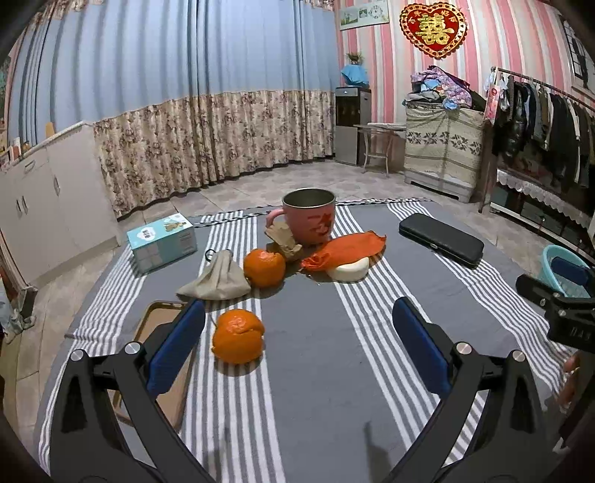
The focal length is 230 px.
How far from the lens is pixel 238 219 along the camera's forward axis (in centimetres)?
43.3

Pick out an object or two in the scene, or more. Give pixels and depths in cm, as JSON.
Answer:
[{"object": "beige cloth pouch", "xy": [218, 279], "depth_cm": 25.0}, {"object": "pink mug", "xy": [309, 219], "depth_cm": 31.2}, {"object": "orange-red wrapper", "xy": [350, 247], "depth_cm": 30.2}, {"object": "light blue box", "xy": [163, 242], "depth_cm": 30.2}]

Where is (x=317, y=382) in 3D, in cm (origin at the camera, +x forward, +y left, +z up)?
(16.6, -1.7, -12.4)

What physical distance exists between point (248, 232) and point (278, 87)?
2513mm

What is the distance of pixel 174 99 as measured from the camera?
162.2 cm

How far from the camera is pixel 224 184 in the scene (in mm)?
2292

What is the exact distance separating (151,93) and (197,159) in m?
0.84

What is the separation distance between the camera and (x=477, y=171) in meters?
1.55

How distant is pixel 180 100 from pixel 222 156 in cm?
76.4

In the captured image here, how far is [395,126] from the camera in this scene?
6.734ft

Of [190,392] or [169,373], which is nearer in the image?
[169,373]

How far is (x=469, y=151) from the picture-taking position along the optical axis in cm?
148.9

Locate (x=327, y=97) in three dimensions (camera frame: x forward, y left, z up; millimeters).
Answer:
(2625, -395, 1840)

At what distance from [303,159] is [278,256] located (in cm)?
280.8

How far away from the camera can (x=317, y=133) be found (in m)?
2.80

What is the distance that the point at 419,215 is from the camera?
15.36 inches

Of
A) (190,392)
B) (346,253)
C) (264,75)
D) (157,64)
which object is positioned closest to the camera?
(190,392)

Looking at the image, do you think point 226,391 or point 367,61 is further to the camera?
point 367,61
